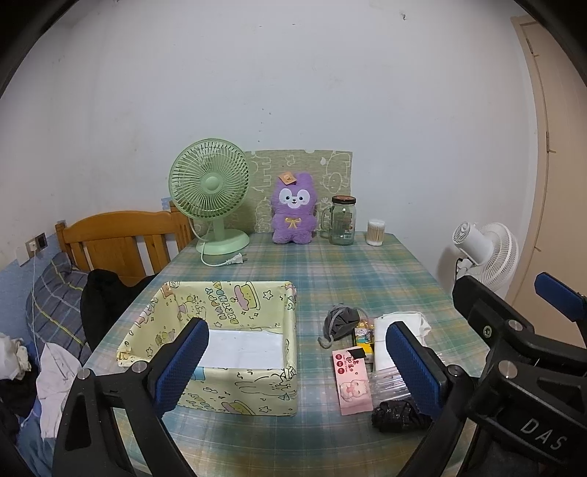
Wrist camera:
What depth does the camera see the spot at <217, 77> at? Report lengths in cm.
Roughly 54.5 cm

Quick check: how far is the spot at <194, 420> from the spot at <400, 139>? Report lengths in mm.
Roughly 887 mm

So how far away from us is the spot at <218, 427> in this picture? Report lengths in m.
Roughly 0.197 m

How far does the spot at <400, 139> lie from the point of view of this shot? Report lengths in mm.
Roughly 642 mm

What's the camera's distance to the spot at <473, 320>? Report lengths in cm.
Roughly 7.3 cm

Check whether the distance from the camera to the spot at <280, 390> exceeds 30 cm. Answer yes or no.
No

